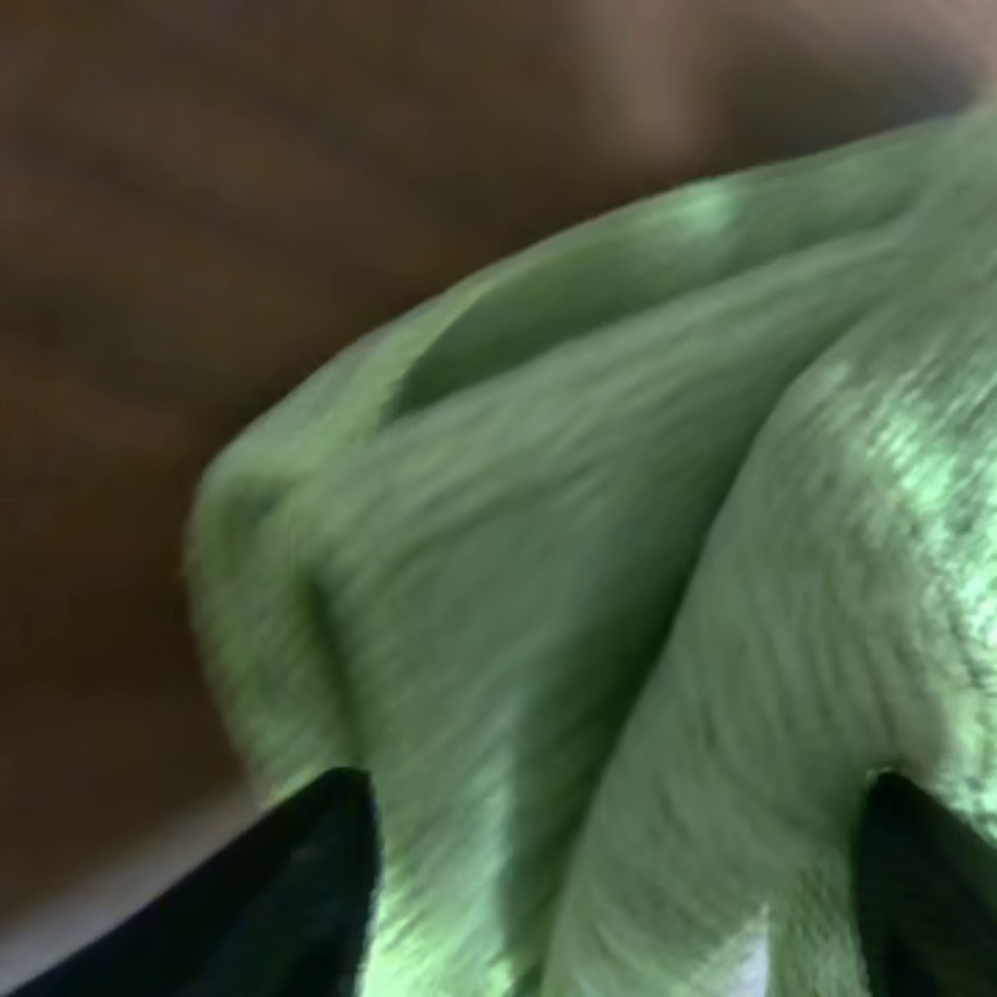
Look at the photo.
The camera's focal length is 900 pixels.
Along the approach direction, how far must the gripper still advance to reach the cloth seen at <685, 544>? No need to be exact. It's 2 centimetres.
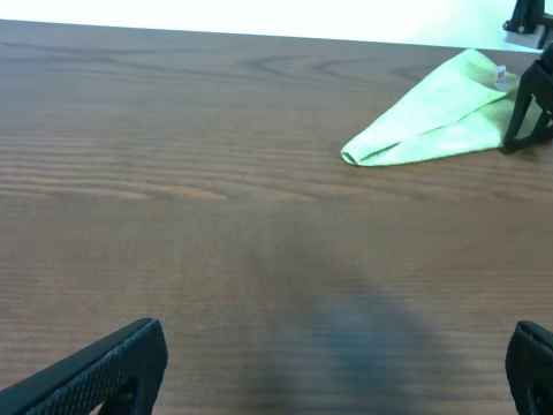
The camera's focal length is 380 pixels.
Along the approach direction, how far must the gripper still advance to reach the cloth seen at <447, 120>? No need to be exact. It's 34 centimetres.
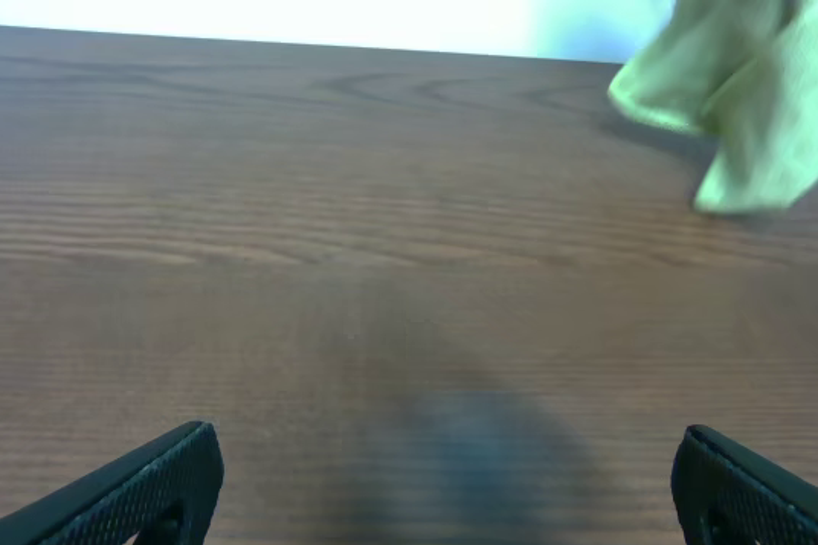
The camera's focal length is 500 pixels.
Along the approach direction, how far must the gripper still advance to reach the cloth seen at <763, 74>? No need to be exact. It's 30 centimetres.
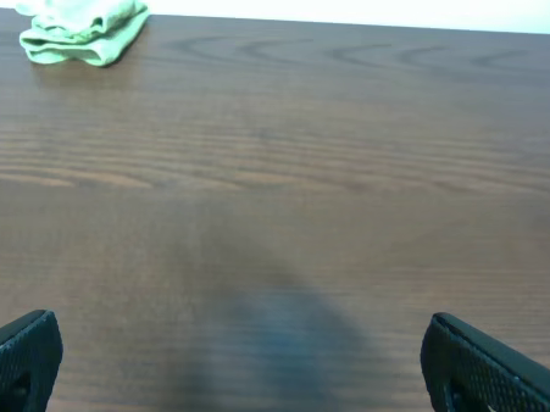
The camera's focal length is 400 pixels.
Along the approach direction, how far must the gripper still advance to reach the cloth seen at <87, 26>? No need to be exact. It's 40 centimetres.
